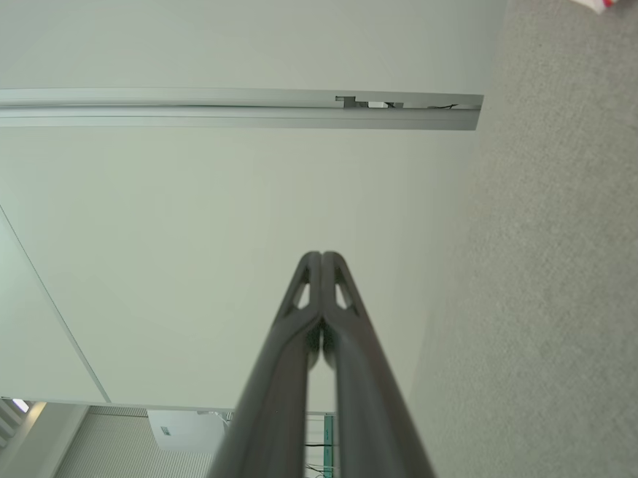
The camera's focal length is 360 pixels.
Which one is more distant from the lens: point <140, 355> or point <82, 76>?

point <140, 355>

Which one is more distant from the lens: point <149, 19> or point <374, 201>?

point <374, 201>

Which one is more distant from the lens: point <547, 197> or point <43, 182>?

point <43, 182>

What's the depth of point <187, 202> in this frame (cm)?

76.8

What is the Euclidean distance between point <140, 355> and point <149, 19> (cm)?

92.0

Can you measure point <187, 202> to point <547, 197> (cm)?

69.6

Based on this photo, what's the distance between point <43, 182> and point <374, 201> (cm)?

69.7

